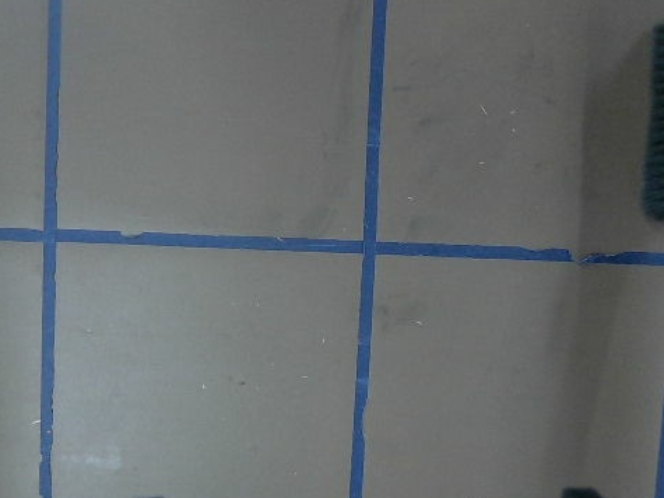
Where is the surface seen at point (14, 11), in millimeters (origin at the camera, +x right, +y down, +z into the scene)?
(-235, -175, 478)

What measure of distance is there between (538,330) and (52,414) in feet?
1.248

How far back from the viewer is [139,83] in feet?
1.584

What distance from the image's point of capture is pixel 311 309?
493 mm

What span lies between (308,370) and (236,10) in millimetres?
273

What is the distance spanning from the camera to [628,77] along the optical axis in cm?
48.9

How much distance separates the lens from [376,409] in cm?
49.7

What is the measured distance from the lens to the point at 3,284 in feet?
1.601

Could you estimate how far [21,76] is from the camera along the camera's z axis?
0.481m

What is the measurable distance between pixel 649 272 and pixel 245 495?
0.353m

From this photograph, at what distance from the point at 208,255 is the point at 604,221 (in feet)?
0.978

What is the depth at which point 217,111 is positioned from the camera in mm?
485

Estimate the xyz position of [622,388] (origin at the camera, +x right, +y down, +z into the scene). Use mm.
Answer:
(222, 107, 500)

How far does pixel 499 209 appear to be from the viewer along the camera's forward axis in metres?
0.492

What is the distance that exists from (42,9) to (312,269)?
27.7 cm

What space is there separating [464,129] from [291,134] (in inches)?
5.06

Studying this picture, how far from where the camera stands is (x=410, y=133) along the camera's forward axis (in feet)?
1.602

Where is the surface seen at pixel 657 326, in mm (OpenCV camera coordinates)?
(247, 59, 498)
